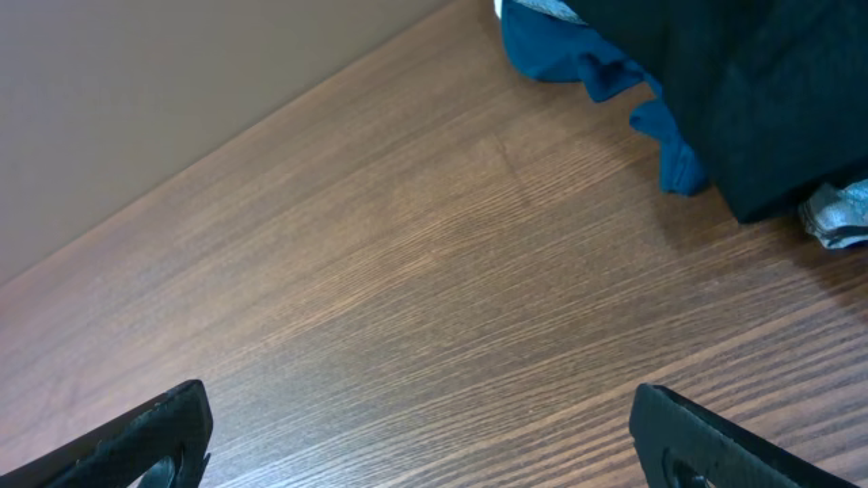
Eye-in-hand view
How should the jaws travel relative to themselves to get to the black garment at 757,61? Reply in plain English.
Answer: Looks like 5.6 inches to the right, 2.5 inches up and 5.3 inches forward.
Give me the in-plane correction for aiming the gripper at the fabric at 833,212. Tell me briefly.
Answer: Roughly 6.5 inches to the right and 0.3 inches up.
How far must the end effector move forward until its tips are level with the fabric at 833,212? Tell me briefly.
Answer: That'd be 3.8 inches.
